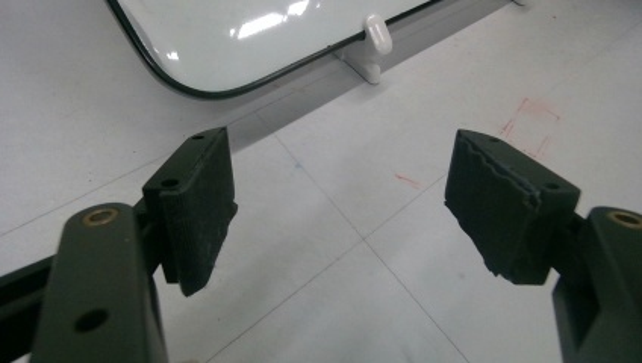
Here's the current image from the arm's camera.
Estimate the camera's range to the surface at (132,88). [centimeters] Answer in a sentence.
Answer:
Relative to the camera, the surface at (132,88) sits at a depth of 18.4 cm.
Find out if the surface at (371,153) is farther than 30 cm from the camera
True or false?
Answer:
false
Who is nearer to the camera, the surface at (265,68) or the surface at (270,115)? Answer in a sentence.
Answer:
Of the surface at (265,68) and the surface at (270,115), the one in front from the camera's view is the surface at (265,68).
What distance separates the surface at (594,241) from the camera in centimeters? Tell me briefly.
Answer:
The depth of the surface at (594,241) is 6.6 cm.
What is the depth value of the surface at (586,32) in centimeters? Tell me briefly.
Answer:
The camera depth at the surface at (586,32) is 26.1 cm.
what is distance between the surface at (132,88) and the surface at (545,298)
[centimeters] Answer in a sentence.
Answer:
Going straight from the surface at (132,88) to the surface at (545,298) covers 23.8 cm.
Where along the depth axis is the surface at (545,298), counting from the camera in centimeters? Answer in a sentence.
Answer:
The surface at (545,298) has a depth from the camera of 15.0 cm.
how far away is the surface at (594,241) from the surface at (586,32)
[centimeters] Answer in a sentence.
Answer:
The surface at (586,32) and the surface at (594,241) sit about 28.3 cm from each other.
